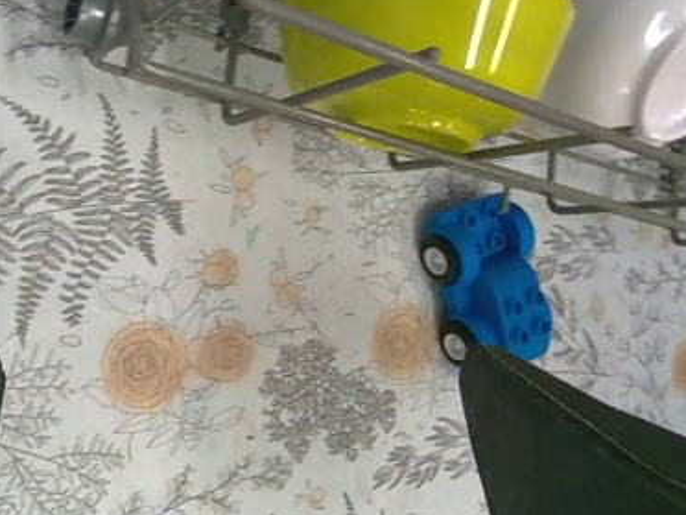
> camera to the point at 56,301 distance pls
320 mm.
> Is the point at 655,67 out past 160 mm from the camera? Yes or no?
Yes.
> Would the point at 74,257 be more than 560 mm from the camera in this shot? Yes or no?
No.
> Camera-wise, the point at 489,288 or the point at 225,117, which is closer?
The point at 225,117.
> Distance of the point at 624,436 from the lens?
100 mm.
